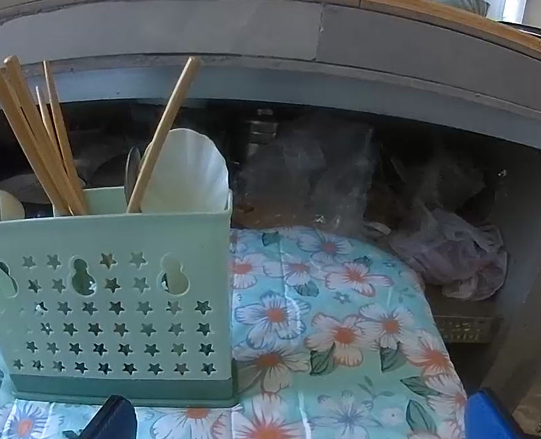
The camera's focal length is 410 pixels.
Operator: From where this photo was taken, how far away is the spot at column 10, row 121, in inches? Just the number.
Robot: 7
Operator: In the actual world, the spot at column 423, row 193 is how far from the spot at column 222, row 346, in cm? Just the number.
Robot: 53
